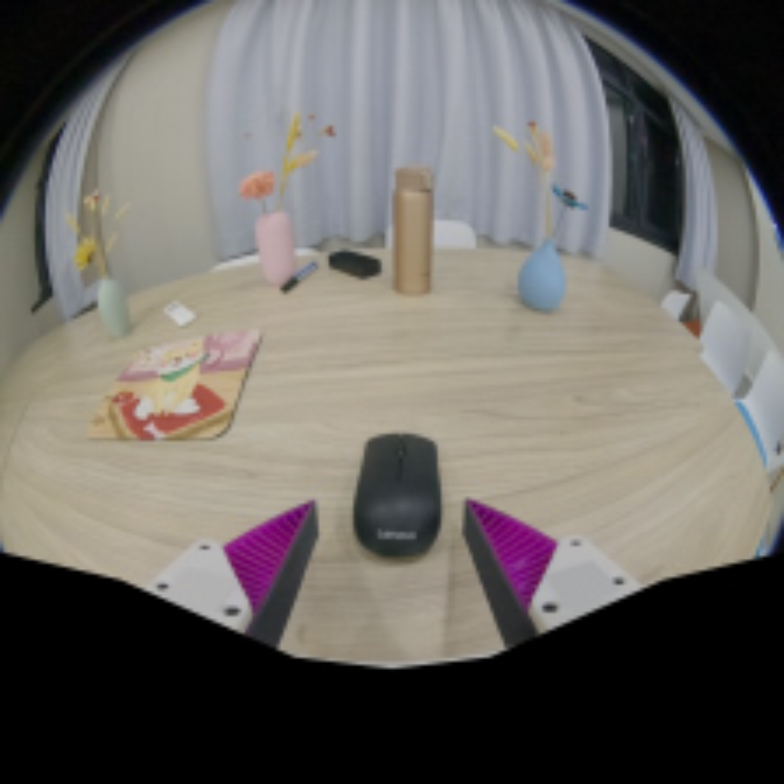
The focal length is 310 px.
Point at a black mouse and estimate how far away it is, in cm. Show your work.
Pixel: (397, 488)
Edges: (358, 495), (439, 495)
Span in pixels = 439 - 358 = 81 px
Real span: about 5.2 cm
Distance from the camera = focal length * real span / span in pixels = 310 * 5.2 / 81 = 19.9 cm
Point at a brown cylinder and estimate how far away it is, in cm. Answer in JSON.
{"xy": [411, 204], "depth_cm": 39.7}
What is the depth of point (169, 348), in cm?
38.8
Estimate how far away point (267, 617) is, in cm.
6.9
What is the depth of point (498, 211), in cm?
98.0
